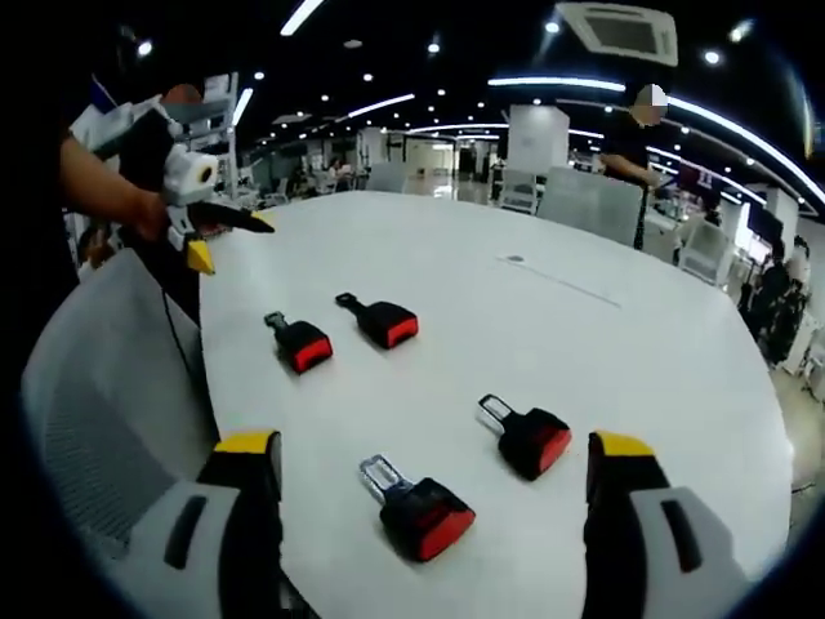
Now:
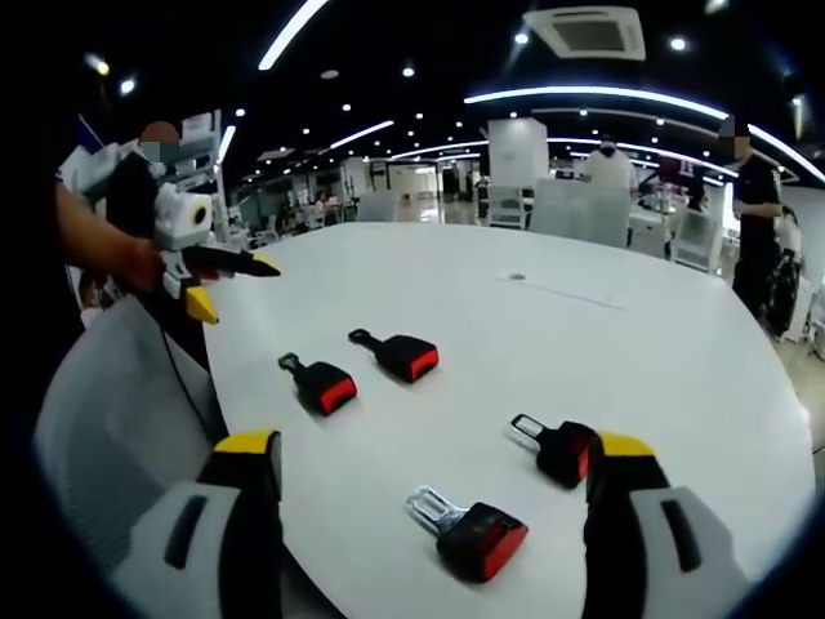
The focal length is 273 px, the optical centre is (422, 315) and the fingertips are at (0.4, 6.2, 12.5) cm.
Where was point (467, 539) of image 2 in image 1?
[410, 514]
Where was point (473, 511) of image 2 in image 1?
[421, 486]
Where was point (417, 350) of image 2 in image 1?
[396, 317]
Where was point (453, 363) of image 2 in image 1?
[433, 335]
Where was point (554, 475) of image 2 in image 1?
[514, 462]
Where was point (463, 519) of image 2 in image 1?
[410, 492]
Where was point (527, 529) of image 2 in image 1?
[474, 514]
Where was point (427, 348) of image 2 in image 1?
[407, 317]
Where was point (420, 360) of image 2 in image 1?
[399, 327]
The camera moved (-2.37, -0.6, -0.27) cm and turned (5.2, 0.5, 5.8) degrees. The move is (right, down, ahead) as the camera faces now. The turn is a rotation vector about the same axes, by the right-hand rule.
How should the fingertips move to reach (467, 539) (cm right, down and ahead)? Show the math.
Same point in image 1: (410, 514)
Lens distortion: too large to triangulate
Depth by eye ≈ 12.6 cm
Right of the camera ≈ 2.8 cm
Down from the camera ≈ 13.9 cm
Offset = (right, down, depth) - fingertips = (2.8, 13.9, 12.6) - (0.4, 6.2, 12.5) = (2.4, 7.7, 0.1) cm
Between the fingers? no
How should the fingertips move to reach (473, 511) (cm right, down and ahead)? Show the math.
Same point in image 1: (421, 486)
Lens distortion: too large to triangulate
Depth by eye ≈ 14.6 cm
Right of the camera ≈ 3.5 cm
Down from the camera ≈ 13.1 cm
Offset = (right, down, depth) - fingertips = (3.5, 13.1, 14.6) - (0.4, 6.2, 12.5) = (3.1, 6.9, 2.1) cm
Between the fingers? no
